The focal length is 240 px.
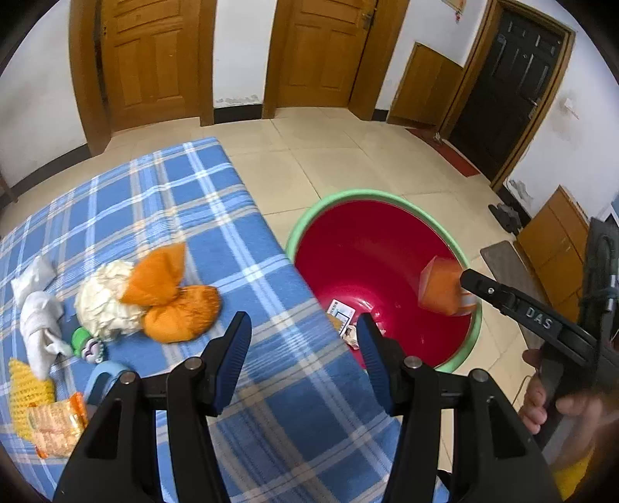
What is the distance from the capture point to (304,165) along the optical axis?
1237 mm

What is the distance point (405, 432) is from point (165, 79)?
1987 millimetres

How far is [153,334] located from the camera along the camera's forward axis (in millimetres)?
132

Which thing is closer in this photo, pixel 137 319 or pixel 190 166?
pixel 137 319

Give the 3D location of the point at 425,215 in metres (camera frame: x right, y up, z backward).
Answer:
(0.166, 0.056, -0.298)

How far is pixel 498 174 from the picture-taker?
156.2 cm

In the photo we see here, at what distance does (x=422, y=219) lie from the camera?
30.4 cm

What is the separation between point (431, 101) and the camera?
1.76 metres

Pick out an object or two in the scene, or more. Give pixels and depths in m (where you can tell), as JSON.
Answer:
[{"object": "blurred orange packet", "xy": [441, 290], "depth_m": 0.208}, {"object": "blue plaid cloth", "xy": [194, 217], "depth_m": 0.216}, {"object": "green toy", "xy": [83, 343]}, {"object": "yellow net", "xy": [27, 391]}]

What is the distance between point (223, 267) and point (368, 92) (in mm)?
2111

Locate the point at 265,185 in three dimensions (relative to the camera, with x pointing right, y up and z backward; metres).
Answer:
(-0.193, 0.338, -1.093)

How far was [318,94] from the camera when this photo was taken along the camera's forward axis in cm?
171.0

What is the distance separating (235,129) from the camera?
138.1 cm

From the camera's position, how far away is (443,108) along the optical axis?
185.0 cm

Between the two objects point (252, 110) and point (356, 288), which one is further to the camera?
point (252, 110)

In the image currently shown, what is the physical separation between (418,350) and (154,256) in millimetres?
359

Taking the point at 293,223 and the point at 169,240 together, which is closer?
the point at 169,240

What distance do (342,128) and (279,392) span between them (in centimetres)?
184.4
